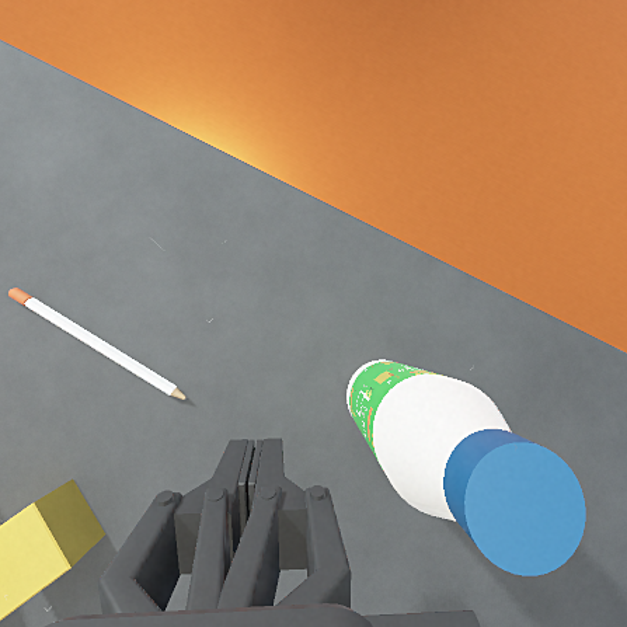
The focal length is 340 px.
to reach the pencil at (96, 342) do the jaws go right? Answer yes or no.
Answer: no
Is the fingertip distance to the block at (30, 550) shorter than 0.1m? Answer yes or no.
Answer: no
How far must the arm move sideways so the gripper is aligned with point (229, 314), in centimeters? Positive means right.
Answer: -3.3
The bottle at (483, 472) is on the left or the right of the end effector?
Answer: right
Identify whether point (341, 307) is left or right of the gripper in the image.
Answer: right
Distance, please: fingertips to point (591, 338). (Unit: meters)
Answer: 0.251
